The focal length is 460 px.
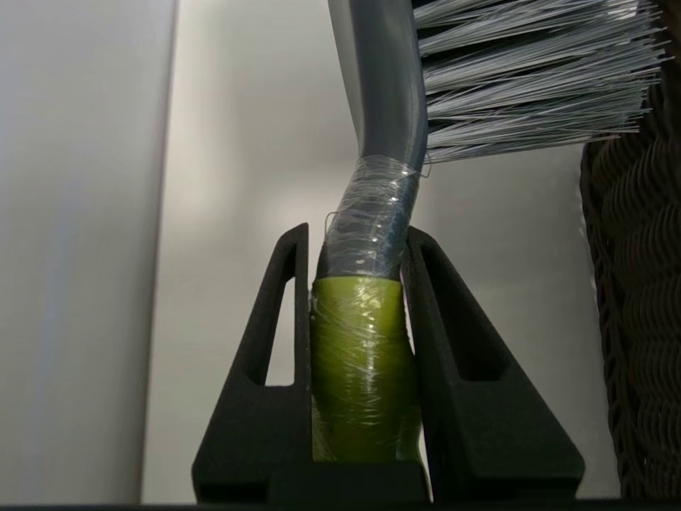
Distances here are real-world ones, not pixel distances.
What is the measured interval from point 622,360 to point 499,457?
0.16 metres

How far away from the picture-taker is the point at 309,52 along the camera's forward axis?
27.5 centimetres

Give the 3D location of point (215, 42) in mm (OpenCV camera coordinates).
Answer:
(-78, -131, 281)

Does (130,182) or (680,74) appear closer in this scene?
(680,74)

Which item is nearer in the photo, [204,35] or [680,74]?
[680,74]

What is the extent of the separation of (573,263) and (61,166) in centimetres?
28.7

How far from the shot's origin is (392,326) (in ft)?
0.30

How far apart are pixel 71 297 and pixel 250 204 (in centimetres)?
10.7

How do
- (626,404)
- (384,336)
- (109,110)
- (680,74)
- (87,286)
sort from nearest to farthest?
1. (384,336)
2. (680,74)
3. (626,404)
4. (87,286)
5. (109,110)

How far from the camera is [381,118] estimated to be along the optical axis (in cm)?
10.2

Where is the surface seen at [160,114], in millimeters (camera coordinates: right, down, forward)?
(-108, -85, 272)

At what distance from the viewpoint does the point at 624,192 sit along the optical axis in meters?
0.19

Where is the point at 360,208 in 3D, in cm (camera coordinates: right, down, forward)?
(0.4, -1.0, 9.8)

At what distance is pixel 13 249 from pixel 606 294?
12.02 inches

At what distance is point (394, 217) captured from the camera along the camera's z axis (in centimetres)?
9.8

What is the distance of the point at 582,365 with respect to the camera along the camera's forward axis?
0.699ft

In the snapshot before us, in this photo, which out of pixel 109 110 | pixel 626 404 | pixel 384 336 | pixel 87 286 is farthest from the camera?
pixel 109 110

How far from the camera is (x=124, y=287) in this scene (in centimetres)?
23.7

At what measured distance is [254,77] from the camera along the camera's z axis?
0.892 feet

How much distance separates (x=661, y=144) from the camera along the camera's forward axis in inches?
6.16

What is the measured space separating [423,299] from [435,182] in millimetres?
165

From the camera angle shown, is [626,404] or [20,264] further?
[20,264]

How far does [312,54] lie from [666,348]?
231 millimetres
